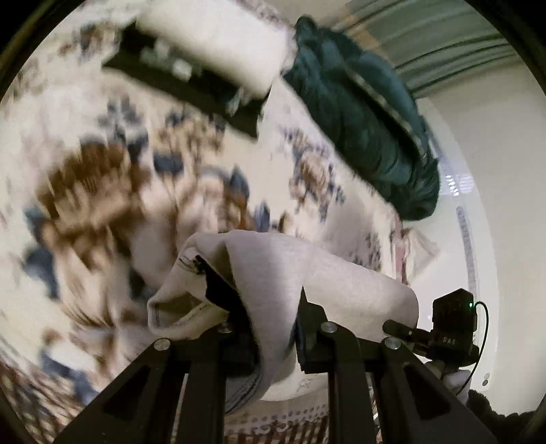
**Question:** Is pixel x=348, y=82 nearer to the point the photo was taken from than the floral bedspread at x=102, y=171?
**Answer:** nope

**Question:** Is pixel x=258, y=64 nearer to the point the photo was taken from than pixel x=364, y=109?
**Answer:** yep

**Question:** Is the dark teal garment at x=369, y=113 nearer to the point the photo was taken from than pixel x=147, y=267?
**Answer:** nope

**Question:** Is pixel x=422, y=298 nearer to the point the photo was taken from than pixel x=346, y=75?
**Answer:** nope

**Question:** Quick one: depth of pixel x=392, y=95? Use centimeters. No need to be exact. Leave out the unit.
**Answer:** 44

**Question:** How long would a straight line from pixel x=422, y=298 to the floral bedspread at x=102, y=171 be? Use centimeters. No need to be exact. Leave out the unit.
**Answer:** 104

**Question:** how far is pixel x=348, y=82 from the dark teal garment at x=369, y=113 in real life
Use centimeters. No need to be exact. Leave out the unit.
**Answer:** 11

